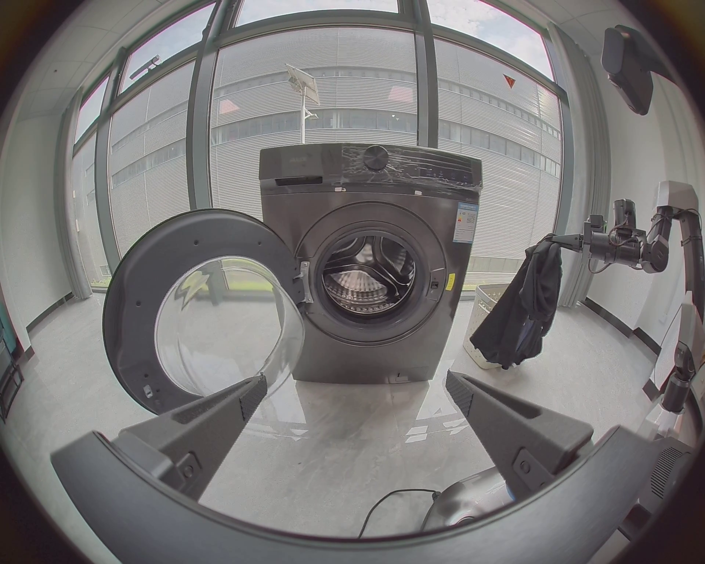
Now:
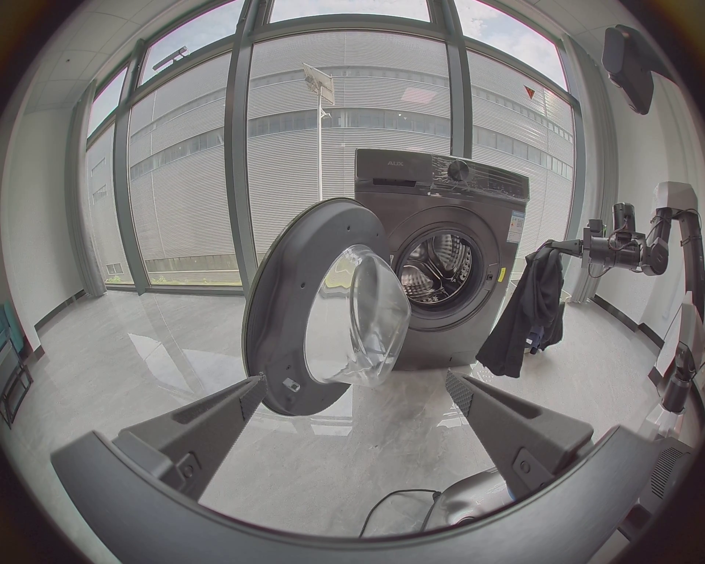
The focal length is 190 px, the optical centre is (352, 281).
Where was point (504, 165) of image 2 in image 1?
[478, 158]
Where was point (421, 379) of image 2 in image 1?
[365, 395]
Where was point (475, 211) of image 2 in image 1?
[404, 205]
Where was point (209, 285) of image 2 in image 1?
hidden
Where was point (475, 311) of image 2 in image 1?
[420, 324]
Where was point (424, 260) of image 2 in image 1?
[372, 265]
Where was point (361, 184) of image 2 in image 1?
[264, 186]
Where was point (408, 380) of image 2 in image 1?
[349, 395]
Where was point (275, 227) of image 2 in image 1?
hidden
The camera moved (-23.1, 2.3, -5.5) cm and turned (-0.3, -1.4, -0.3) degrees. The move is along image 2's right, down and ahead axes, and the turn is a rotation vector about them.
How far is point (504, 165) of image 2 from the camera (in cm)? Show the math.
Match in image 1: (478, 158)
Lens distortion: too large to triangulate
Depth by eye ≈ 101.0 cm
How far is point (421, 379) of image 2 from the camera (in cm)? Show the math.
Match in image 1: (365, 395)
Lens distortion: too large to triangulate
Depth by eye ≈ 73.4 cm
